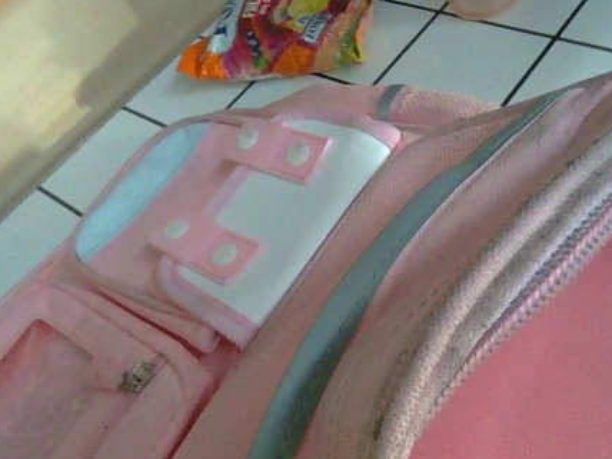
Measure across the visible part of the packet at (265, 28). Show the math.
True span ~ 14.0 cm
Edge pixels: (200, 40), (371, 11)
Apparent span = sqrt((371 - 200)**2 + (40 - 11)**2) = 173 px
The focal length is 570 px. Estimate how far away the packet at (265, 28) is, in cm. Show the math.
Depth = focal length * true span / apparent span = 570 * 14.0 / 173 = 46.1 cm
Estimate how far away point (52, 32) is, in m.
0.457
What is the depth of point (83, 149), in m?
0.473
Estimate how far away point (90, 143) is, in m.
0.475
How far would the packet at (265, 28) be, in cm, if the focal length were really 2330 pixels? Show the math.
Depth = focal length * true span / apparent span = 2330 * 14.0 / 173 = 188.6 cm
